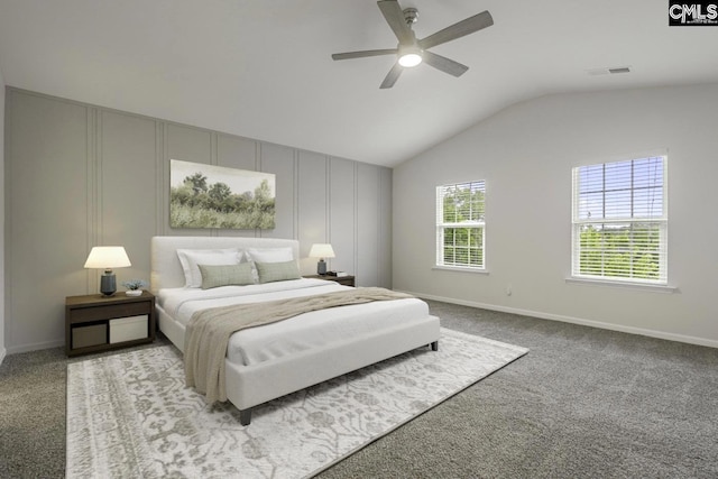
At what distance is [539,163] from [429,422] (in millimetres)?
4208

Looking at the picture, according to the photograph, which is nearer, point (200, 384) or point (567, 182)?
point (200, 384)

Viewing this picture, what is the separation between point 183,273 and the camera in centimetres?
420

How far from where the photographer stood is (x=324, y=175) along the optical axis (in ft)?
19.3

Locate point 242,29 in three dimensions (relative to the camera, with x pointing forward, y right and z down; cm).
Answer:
(312, -107, -194)

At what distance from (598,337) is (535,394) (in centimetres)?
209

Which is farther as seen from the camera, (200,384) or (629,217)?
(629,217)

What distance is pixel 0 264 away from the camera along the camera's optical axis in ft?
10.2

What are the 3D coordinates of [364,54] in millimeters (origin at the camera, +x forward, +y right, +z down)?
(2920, 44, -1602)

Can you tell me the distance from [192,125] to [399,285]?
4.64 metres

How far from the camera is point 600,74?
12.9 ft

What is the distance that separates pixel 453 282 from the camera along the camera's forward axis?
602 cm

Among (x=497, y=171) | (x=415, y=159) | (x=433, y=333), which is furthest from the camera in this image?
(x=415, y=159)

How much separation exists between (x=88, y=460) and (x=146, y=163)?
3343mm

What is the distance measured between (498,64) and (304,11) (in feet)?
7.86

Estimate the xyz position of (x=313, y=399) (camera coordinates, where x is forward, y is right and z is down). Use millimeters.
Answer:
(2445, -329, 1163)

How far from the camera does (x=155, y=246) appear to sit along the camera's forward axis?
407 cm

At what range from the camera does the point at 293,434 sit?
202 centimetres

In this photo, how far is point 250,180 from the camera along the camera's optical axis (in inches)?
194

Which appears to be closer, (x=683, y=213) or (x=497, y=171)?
(x=683, y=213)

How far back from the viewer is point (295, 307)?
2.87 meters

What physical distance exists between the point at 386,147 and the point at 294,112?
1.99 meters

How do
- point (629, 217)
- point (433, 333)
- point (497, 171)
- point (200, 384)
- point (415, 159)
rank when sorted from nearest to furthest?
point (200, 384), point (433, 333), point (629, 217), point (497, 171), point (415, 159)
